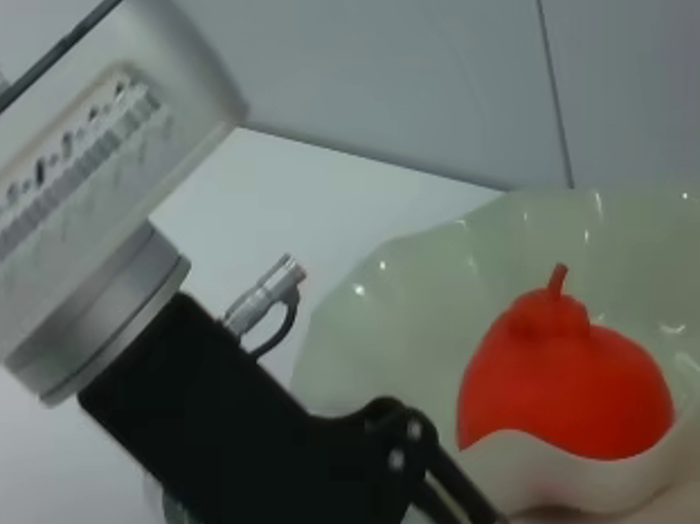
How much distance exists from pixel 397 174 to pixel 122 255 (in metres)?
0.510

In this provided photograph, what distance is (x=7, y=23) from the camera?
3.163 ft

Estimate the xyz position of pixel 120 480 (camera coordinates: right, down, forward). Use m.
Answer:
(-0.100, 0.095, 0.611)

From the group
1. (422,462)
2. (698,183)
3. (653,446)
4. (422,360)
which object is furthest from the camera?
(698,183)

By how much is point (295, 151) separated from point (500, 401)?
453 mm

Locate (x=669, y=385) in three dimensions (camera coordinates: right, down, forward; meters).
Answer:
(0.133, 0.051, 0.572)

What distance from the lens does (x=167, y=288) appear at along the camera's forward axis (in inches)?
14.47

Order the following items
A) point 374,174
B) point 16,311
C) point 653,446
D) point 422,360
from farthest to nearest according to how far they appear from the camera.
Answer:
point 374,174
point 422,360
point 653,446
point 16,311

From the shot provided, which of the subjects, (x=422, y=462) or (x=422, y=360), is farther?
(x=422, y=360)

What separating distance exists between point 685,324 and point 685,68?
0.419 feet

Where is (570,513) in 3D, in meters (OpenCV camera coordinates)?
(0.082, 0.094, 0.517)

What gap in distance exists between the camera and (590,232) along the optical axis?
0.633 m

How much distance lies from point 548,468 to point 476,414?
4.6cm

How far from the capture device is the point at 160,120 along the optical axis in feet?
1.137

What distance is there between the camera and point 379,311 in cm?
59.1

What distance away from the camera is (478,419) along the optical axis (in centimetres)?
52.7

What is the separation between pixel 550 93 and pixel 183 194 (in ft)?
0.961

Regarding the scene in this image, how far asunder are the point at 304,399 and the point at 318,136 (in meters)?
0.427

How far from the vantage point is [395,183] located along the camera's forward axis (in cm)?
85.3

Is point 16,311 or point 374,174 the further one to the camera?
point 374,174

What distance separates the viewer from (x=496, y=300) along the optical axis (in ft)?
2.057

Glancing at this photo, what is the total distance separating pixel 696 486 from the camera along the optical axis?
1.682 feet
